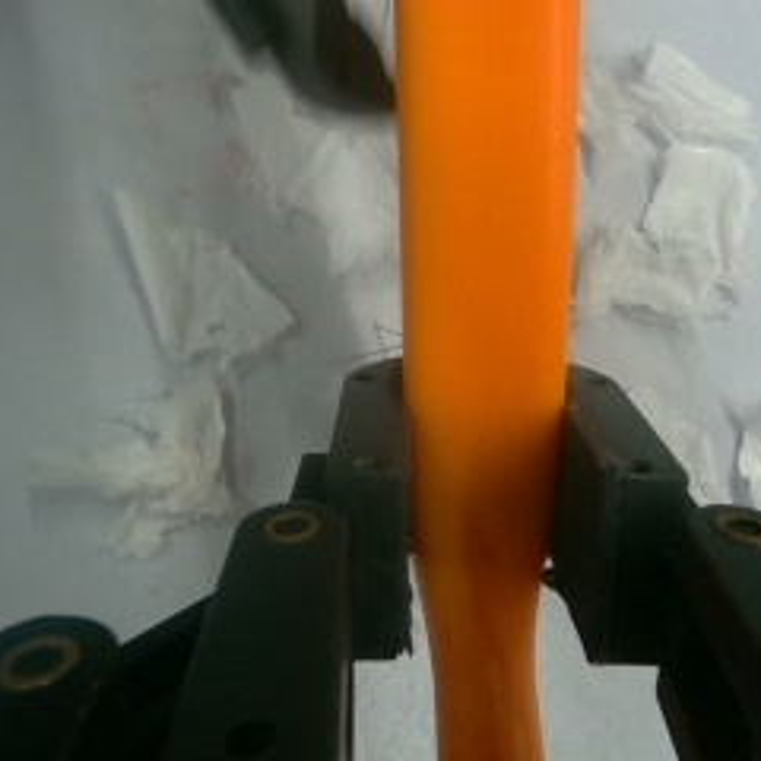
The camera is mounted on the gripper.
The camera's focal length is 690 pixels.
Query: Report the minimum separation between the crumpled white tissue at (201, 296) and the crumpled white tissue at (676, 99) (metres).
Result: 0.152 m
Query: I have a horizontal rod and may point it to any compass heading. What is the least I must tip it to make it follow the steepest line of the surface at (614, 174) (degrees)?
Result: 4 deg
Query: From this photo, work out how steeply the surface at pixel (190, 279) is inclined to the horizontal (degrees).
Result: 1 deg
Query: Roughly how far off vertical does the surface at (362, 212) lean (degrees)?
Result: 89 deg
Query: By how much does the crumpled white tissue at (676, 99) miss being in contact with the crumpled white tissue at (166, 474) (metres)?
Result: 0.182 m
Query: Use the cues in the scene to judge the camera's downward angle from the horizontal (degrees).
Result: 71 deg
